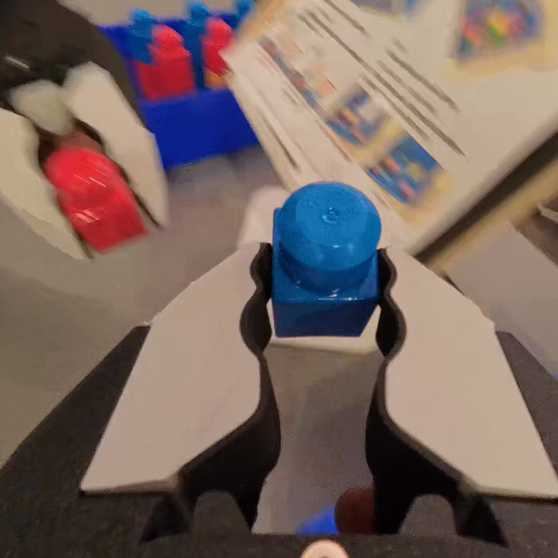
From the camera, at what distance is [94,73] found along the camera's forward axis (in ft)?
0.799

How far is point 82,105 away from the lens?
24.1cm

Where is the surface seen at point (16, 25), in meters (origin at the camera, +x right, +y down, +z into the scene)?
(-0.134, -0.131, 0.232)

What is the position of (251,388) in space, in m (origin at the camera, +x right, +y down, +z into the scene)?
(-0.004, 0.021, 0.077)

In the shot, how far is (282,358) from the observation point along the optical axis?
1.309 feet

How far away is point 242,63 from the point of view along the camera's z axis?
14.75 inches

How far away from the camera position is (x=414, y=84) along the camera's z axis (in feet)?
0.859

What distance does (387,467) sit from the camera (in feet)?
0.232

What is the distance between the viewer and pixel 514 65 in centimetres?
21.7

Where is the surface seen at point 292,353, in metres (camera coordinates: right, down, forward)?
(0.016, 0.074, 0.402)

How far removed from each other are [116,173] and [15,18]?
0.097 metres

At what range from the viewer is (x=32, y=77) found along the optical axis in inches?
9.45

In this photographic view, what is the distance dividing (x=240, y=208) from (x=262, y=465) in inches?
18.65

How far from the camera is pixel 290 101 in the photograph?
1.078ft

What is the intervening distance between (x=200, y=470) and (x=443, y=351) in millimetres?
52

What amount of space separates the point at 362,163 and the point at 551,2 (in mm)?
133

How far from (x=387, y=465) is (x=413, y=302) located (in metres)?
0.040
